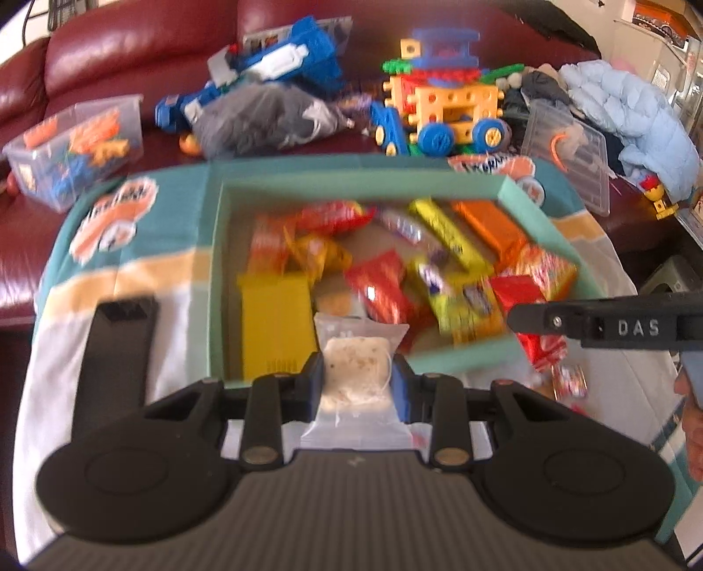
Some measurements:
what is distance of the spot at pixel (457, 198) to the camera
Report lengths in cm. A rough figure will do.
42 centimetres
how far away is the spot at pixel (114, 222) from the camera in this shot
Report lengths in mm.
351 millimetres
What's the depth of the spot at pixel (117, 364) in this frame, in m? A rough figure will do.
0.23 metres
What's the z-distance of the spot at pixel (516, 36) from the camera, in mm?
831 millimetres
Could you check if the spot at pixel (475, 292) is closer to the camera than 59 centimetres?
yes
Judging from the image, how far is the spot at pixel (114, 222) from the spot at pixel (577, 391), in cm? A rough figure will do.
59 centimetres
